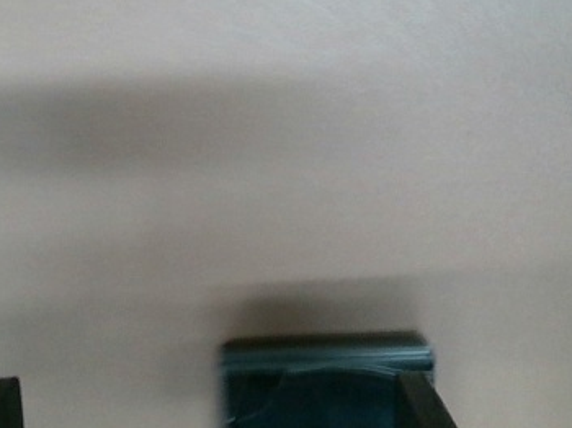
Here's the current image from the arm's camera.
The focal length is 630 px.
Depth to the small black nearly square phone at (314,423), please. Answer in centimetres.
22.1

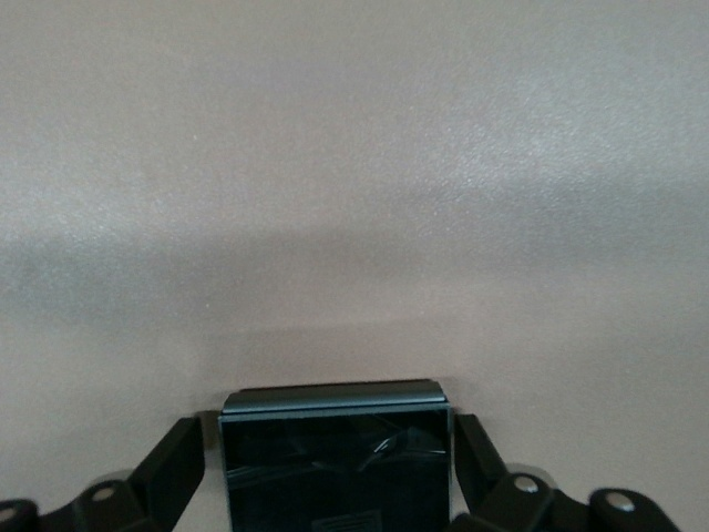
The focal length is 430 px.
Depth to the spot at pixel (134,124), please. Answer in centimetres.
13.5

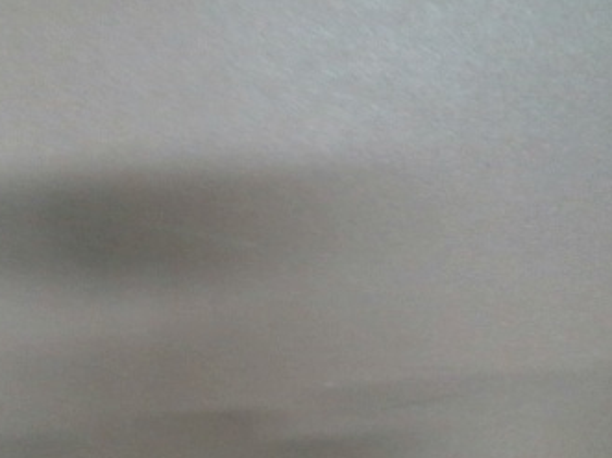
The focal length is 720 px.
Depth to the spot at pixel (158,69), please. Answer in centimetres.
20.1

